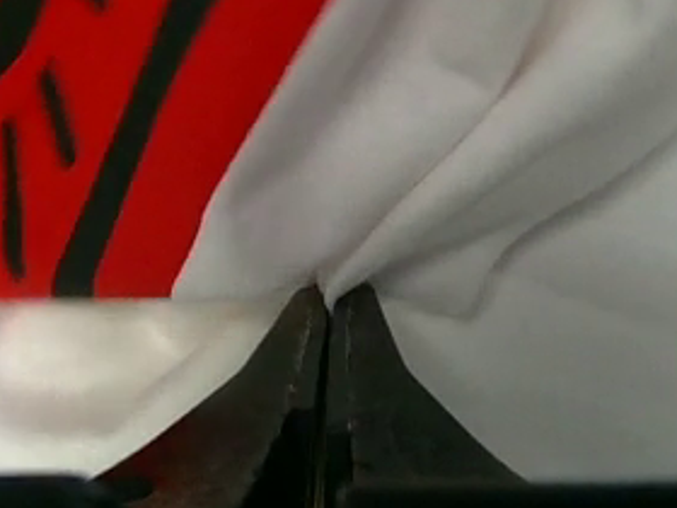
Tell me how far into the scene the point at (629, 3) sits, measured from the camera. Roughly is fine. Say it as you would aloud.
one hundred twenty-three millimetres

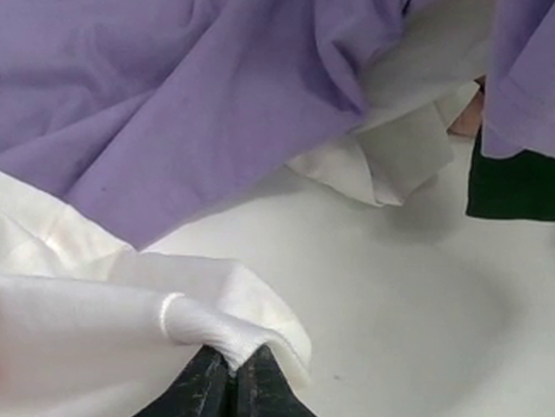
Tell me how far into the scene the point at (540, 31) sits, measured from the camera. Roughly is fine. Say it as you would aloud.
two hundred sixty-four millimetres

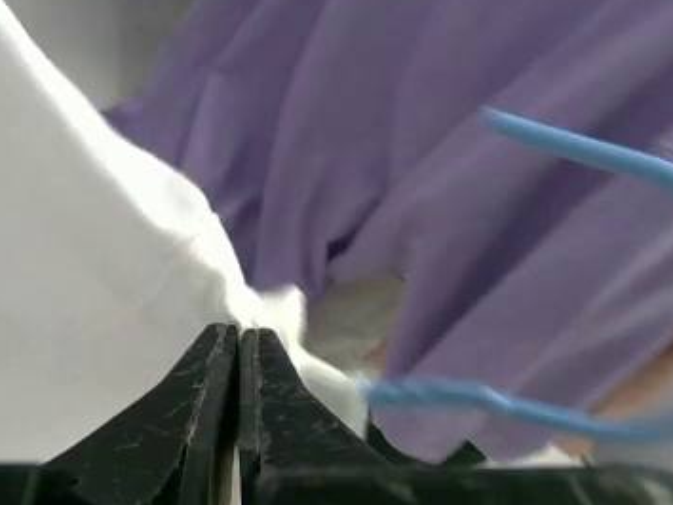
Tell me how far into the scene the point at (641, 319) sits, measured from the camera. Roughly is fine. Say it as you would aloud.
three hundred thirty-seven millimetres

